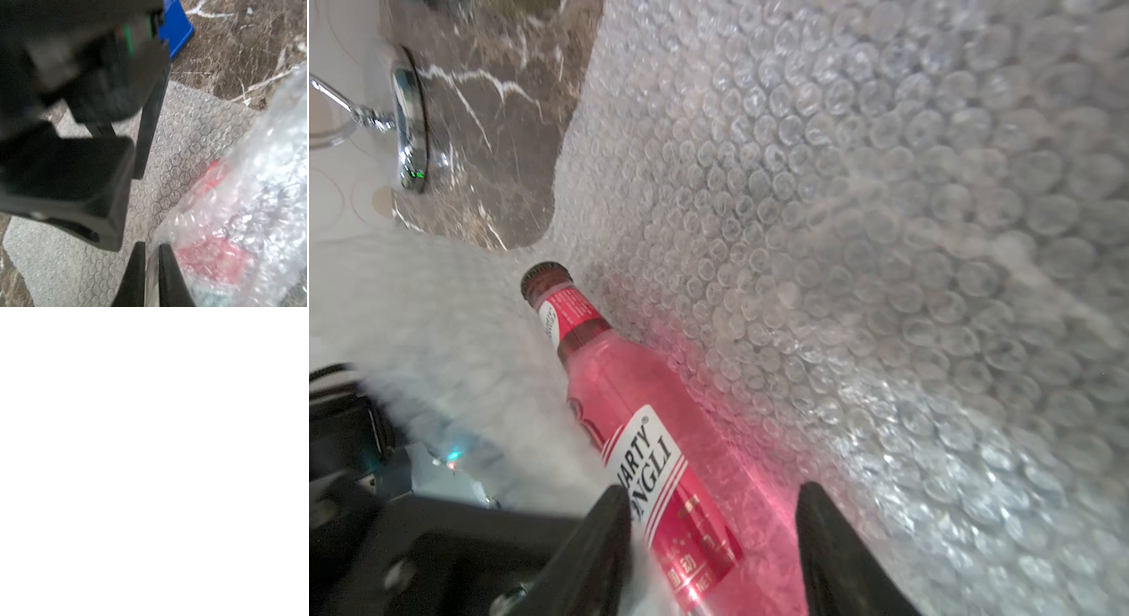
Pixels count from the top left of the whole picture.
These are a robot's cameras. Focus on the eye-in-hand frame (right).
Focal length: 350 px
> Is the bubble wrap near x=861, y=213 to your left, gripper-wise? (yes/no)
no
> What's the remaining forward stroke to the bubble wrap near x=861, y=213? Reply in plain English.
The gripper's remaining advance to be level with the bubble wrap near x=861, y=213 is 0.056 m.
